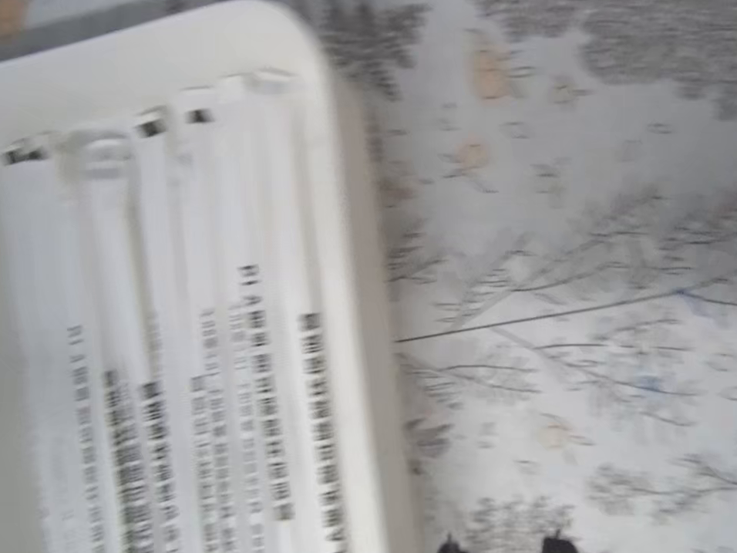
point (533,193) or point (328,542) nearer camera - point (533,193)
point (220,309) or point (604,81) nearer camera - point (604,81)
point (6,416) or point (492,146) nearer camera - point (492,146)
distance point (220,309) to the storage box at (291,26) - 0.105 meters
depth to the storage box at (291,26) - 0.161 meters
